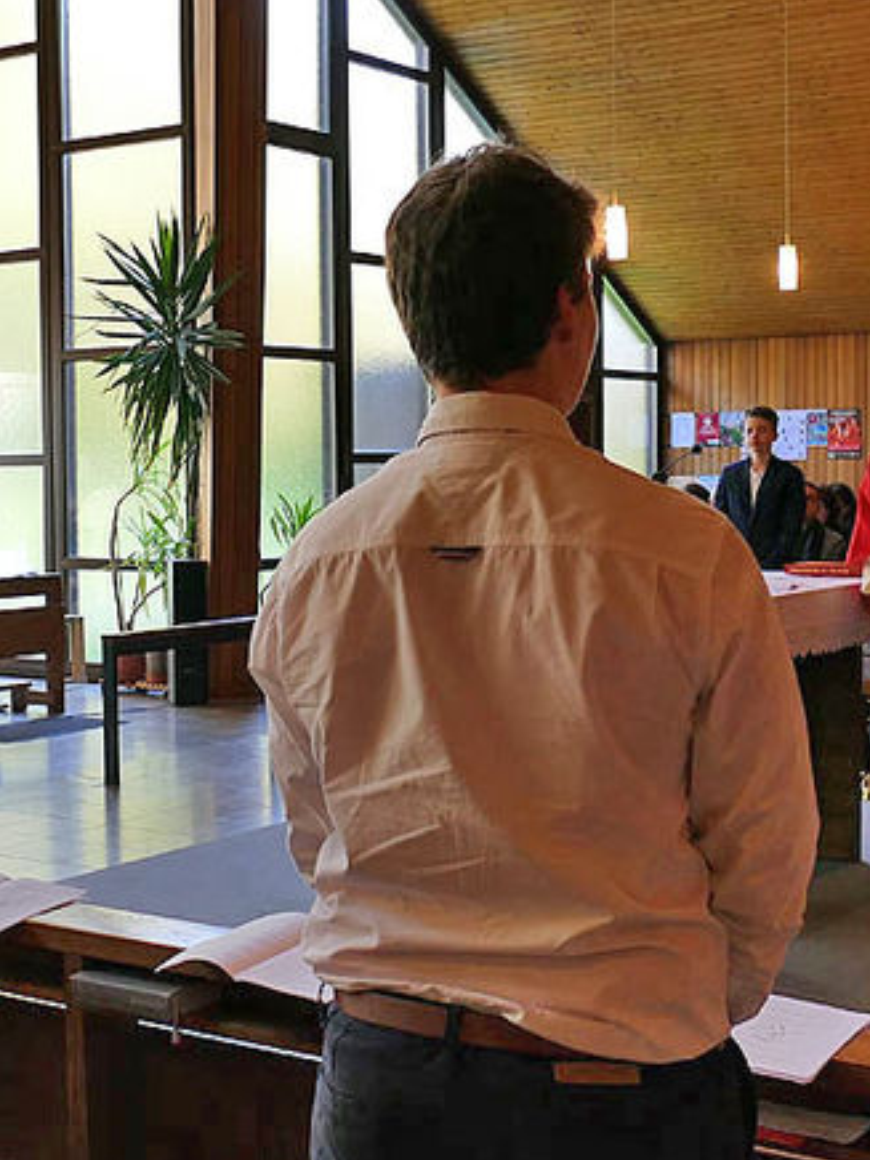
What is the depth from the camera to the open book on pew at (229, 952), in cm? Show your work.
Edge pixels: (161, 964), (318, 995)
True size across the line of sight ≈ 17.2 cm
Size in pixels = √((318 - 161)² + (995 - 964)²) = 160 px
Focal length ≈ 1860 px
Depth = focal length × true size / size in pixels = 1860 × 17.2 / 160 = 199.9 cm
